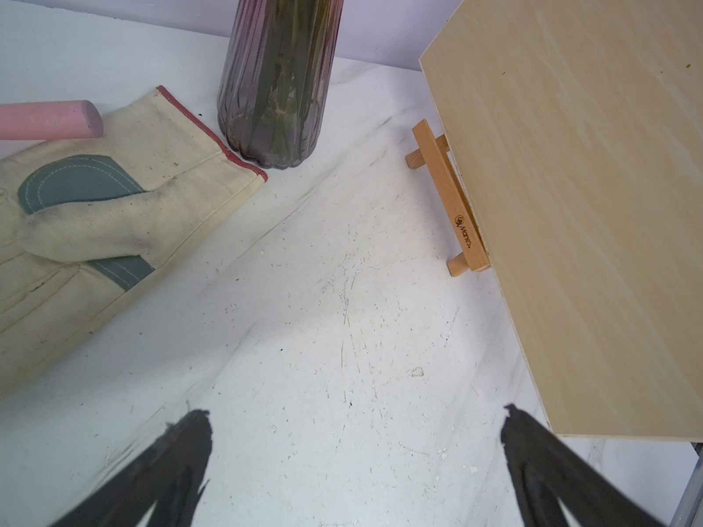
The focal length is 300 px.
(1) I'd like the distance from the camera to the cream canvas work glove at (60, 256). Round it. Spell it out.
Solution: eight inches
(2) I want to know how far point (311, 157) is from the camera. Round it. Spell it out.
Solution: fourteen inches
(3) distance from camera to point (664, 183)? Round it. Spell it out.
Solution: seven inches
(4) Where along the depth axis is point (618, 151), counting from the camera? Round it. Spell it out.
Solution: eight inches
